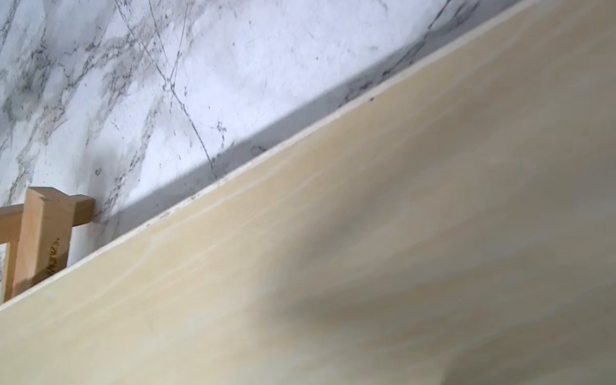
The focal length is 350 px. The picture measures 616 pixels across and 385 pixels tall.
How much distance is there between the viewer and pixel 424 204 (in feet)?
0.320

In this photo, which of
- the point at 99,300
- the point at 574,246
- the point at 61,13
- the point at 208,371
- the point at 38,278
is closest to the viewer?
the point at 574,246

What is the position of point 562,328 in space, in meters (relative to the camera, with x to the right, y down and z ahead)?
(0.062, 0.031, 0.081)

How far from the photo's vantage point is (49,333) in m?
0.170

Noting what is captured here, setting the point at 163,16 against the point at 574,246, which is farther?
the point at 163,16

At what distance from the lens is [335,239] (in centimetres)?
10.8

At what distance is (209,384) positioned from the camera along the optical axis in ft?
0.415

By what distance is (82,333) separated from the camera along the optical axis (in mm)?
160

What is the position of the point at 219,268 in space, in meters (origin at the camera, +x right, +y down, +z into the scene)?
(-0.033, 0.027, 0.129)

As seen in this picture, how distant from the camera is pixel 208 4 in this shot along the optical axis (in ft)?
0.638

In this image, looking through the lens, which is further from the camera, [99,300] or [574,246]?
[99,300]

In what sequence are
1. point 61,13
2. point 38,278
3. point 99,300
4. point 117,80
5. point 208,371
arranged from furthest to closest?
point 61,13
point 117,80
point 38,278
point 99,300
point 208,371

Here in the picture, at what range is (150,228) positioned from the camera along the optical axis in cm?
14.4

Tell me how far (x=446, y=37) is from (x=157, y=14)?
0.580 feet

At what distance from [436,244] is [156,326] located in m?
0.115

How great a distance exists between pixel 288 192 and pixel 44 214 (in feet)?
0.556

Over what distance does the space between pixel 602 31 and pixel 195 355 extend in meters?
0.155

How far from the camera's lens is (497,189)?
90 mm

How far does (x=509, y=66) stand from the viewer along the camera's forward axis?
0.301 feet

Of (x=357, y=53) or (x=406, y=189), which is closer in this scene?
(x=406, y=189)

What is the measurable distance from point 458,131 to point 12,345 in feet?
0.774

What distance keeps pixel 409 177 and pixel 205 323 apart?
0.090 m

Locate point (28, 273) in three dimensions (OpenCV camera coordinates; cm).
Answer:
(-16.6, 4.6, 20.4)
